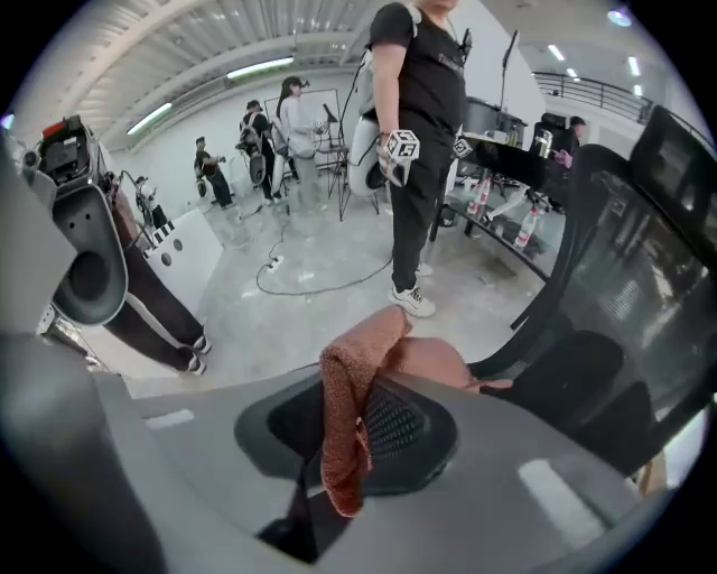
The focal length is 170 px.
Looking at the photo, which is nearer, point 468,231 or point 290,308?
point 290,308

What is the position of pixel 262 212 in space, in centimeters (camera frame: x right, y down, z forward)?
(-140.5, -111.7, 232.8)

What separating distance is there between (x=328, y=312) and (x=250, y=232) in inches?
65.15

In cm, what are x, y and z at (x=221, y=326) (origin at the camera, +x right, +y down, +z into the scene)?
(-94.5, 30.0, 101.5)

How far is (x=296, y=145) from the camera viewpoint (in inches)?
57.40

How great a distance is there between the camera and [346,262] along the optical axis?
134.5 cm

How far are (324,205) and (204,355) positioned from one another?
6.966 ft

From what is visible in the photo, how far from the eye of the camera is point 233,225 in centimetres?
214.9

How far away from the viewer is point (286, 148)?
4.874 feet

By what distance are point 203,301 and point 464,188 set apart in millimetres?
2746

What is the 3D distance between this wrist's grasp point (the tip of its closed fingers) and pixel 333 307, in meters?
0.975

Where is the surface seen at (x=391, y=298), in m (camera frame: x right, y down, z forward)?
(0.240, 0.089, 1.064)

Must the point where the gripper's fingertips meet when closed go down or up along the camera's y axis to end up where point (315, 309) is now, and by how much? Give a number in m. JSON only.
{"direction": "down", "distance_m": 0.109}

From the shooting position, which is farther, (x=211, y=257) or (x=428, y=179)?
(x=211, y=257)

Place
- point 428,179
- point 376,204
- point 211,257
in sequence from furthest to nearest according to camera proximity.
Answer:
point 376,204, point 211,257, point 428,179

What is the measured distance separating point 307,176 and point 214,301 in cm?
167.2

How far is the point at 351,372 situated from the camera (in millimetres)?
81

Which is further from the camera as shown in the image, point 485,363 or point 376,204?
point 376,204

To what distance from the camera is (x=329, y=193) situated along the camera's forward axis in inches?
97.89

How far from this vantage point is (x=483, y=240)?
141.3cm

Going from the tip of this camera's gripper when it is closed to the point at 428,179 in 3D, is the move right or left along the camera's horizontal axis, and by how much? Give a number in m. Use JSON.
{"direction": "right", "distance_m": 0.297}

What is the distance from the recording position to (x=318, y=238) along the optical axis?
1628mm

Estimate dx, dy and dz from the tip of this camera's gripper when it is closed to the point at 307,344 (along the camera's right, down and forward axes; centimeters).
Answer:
(-25.5, 28.6, 80.9)

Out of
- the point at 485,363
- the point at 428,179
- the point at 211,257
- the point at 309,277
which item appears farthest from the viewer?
the point at 211,257

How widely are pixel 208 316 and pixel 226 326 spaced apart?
0.244 metres

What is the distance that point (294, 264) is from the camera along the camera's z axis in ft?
4.552

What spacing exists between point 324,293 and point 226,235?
1857 millimetres
